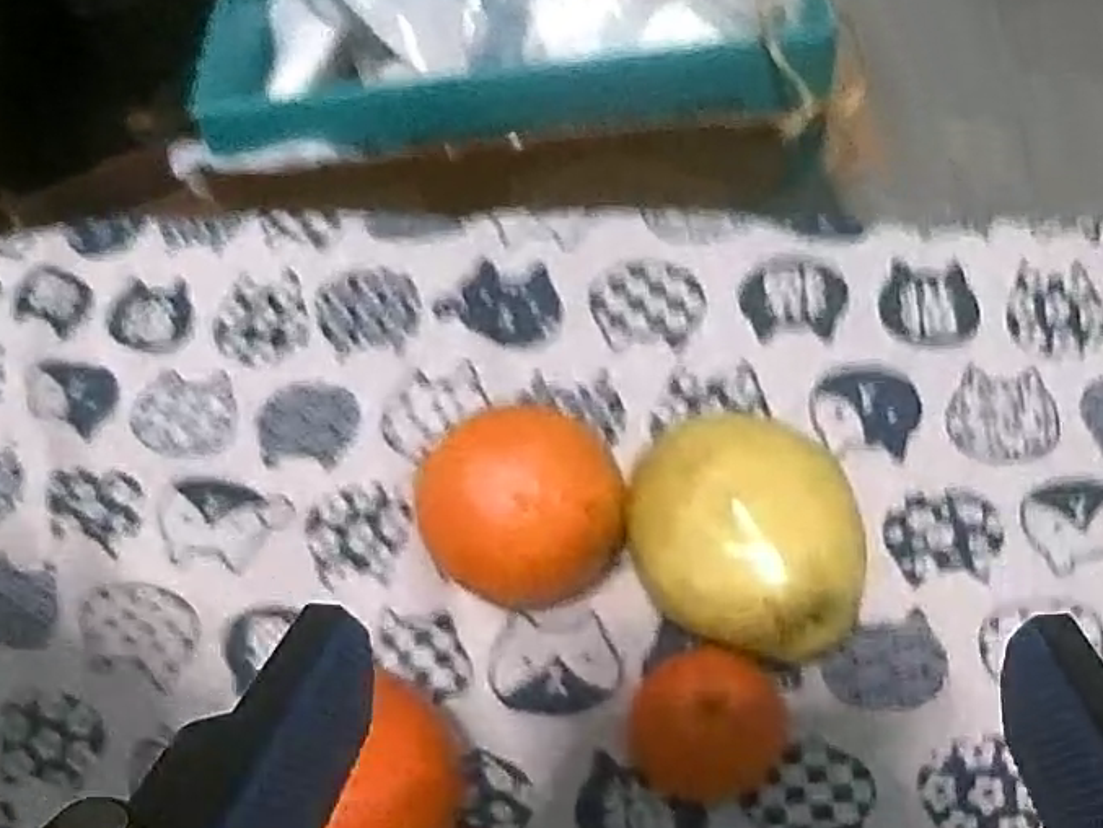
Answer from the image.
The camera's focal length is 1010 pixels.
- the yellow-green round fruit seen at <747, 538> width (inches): 3
